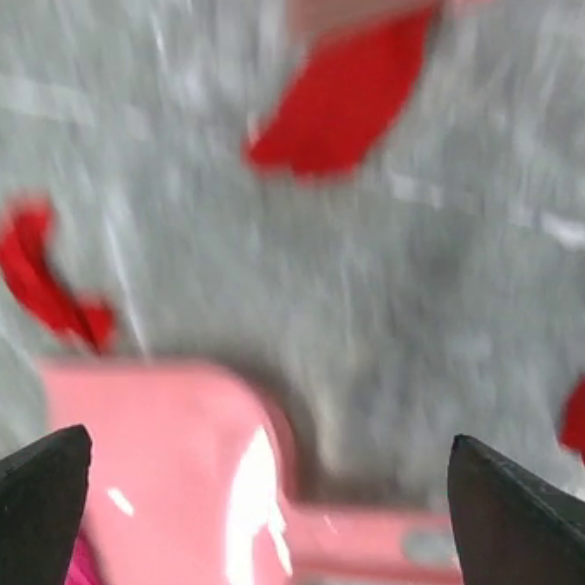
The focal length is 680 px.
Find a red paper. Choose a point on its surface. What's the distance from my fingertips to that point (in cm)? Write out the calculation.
Where the fingertips would meet: at (266, 451), depth ≈ 14.9 cm
Red paper: at (356, 82), depth ≈ 28.0 cm
Ahead = object depth − fingertip depth = 28.0 − 14.9 = 13.1 cm
Right of the fingertips ≈ 3.2 cm
Down from the fingertips ≈ -13.6 cm
Distance = √(ahead² + right² + down²) = √(13.1² + 3.2² + (-13.6)²) = 19.2 cm
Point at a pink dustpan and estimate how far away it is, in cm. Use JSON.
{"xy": [201, 538], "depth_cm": 30.8}
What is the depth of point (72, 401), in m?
0.320
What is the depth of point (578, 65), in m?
0.262
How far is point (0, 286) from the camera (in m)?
0.330
